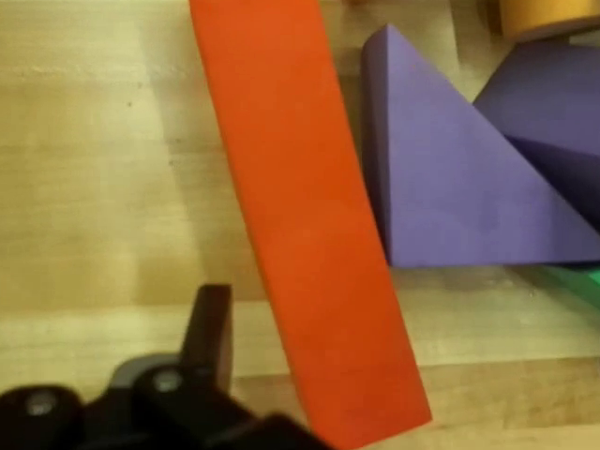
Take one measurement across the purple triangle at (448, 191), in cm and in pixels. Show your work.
True span ≈ 5.1 cm
Endpoints: (385, 254), (503, 137)
Span in the image = √((503 − 385)² + (254 − 137)²) = 166 px
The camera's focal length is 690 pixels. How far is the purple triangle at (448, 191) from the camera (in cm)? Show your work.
Distance from the camera = focal length × true span ÷ span in the image = 690 × 5.1 ÷ 166 = 21.2 cm
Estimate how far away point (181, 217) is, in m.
0.24
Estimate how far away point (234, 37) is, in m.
0.20
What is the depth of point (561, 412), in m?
0.25
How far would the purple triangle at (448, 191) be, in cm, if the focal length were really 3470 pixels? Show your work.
Distance from the camera = focal length × true span ÷ span in the image = 3470 × 5.1 ÷ 166 = 106.6 cm
